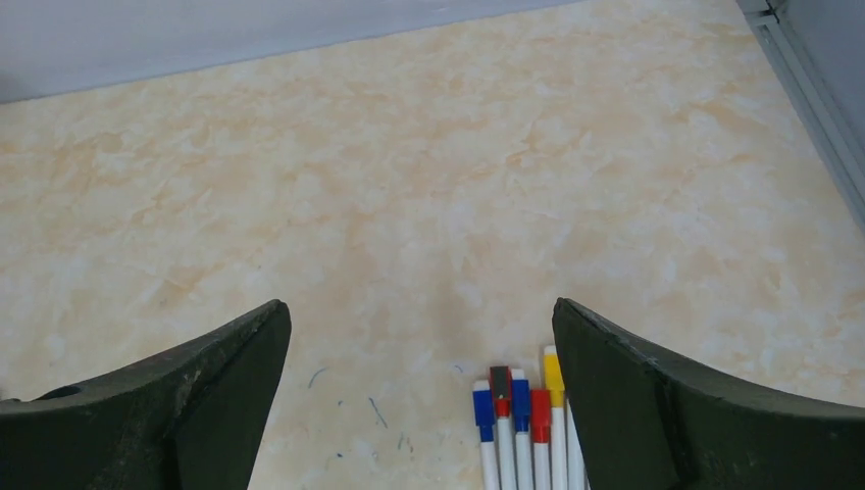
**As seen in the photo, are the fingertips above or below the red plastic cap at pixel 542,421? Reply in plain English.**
The fingertips appear above the red plastic cap at pixel 542,421 in the photo.

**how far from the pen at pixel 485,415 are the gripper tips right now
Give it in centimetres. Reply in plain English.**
18.1 cm.

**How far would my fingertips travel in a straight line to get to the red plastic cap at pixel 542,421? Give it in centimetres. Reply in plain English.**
18.7 cm away.

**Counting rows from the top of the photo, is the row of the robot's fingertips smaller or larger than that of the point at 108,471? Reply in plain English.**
The row number is smaller for the robot's fingertips.

